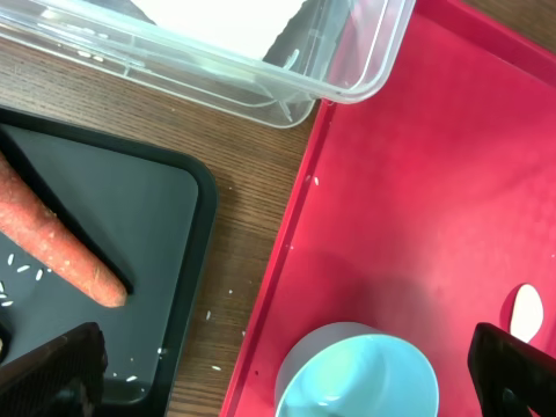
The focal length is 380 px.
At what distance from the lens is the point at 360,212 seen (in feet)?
0.922

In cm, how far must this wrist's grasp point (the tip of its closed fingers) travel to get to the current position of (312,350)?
17.8

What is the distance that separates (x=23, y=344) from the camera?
0.241 meters

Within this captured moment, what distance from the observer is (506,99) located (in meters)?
0.296

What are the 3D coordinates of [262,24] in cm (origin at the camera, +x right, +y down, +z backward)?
(-0.9, -11.1, -22.6)

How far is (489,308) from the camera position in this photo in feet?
1.048

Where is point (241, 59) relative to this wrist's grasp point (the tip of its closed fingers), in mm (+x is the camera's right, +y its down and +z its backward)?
(-15, -86, -36)

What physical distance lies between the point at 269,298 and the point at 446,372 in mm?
176

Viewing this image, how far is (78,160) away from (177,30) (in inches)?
3.91

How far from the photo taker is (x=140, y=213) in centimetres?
24.7

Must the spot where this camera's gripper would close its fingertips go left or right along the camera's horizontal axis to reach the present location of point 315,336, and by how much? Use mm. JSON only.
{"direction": "right", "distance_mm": 26}

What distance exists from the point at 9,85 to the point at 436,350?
1.182 feet

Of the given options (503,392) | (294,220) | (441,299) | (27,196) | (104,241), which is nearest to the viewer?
(503,392)

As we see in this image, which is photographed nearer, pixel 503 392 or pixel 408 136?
pixel 503 392

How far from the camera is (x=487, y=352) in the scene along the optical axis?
3.37 inches

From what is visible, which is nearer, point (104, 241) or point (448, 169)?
point (104, 241)

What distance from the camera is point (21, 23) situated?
0.217 meters

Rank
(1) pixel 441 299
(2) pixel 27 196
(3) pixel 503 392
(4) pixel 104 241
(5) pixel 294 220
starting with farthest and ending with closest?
(1) pixel 441 299, (5) pixel 294 220, (4) pixel 104 241, (2) pixel 27 196, (3) pixel 503 392

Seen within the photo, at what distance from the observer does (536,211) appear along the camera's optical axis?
31.7cm

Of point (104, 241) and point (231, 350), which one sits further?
point (231, 350)

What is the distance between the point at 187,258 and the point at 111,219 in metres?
0.054

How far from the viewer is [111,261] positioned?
9.74 inches

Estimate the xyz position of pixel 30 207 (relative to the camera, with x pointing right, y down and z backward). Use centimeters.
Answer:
(-14.1, 0.0, -21.8)

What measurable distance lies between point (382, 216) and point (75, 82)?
0.739 feet

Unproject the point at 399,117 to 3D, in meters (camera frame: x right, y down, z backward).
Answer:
(0.090, -0.068, -0.278)

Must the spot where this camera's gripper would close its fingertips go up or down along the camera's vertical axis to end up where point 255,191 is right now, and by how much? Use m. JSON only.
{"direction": "up", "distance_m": 0.046}

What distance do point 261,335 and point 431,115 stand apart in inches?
8.27
